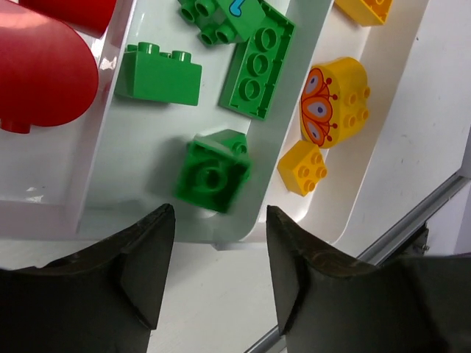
Sliding the small green lego @ (x=257, y=62) over to the green brick @ (x=215, y=173) would move it in the image in this vertical direction: down.
As seen in the photo, from the gripper the small green lego @ (x=257, y=62) is off to the right.
